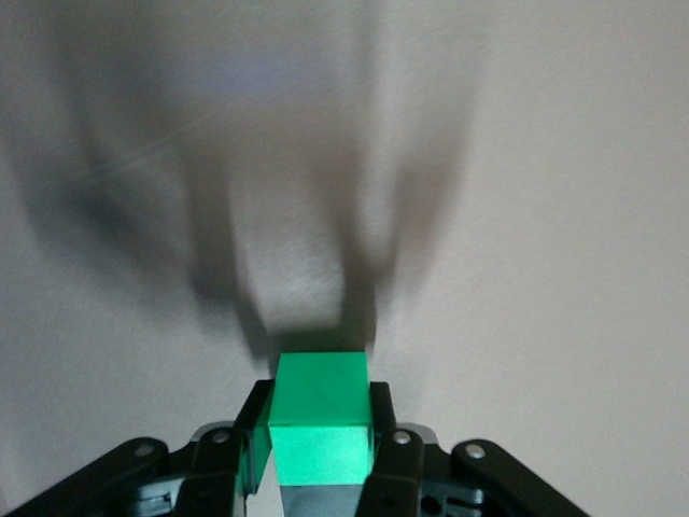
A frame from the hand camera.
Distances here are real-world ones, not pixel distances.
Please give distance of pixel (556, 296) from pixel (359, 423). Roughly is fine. 0.09 m
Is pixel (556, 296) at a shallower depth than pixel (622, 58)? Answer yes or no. No
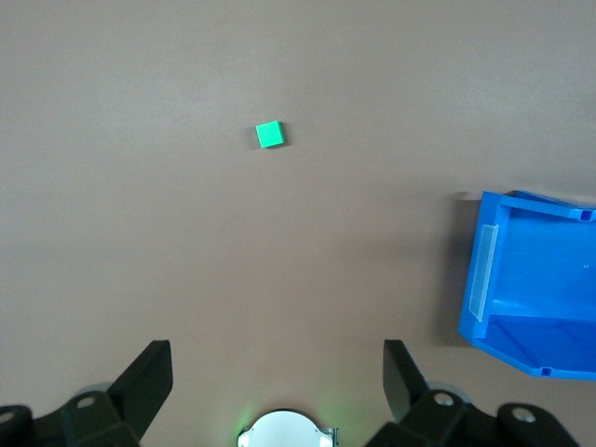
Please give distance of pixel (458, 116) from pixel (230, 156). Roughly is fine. 0.36 m
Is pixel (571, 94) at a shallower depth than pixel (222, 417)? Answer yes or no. Yes
